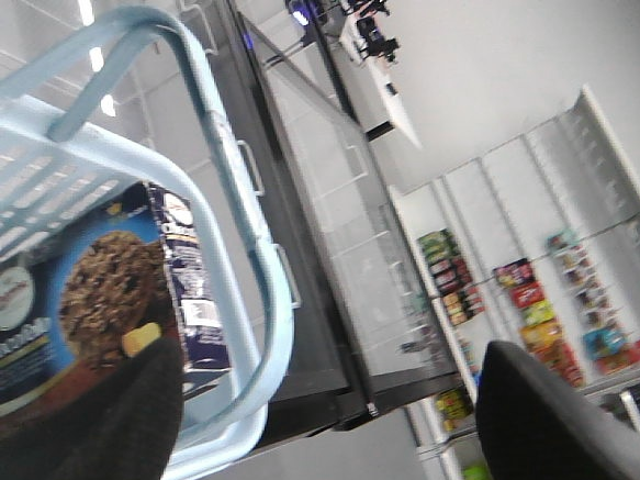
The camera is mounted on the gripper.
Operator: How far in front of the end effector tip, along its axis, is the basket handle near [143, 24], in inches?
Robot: 5.8 in more.
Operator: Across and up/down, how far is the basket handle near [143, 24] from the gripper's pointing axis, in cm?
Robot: The gripper should go 7.9 cm to the left and 7.2 cm up.
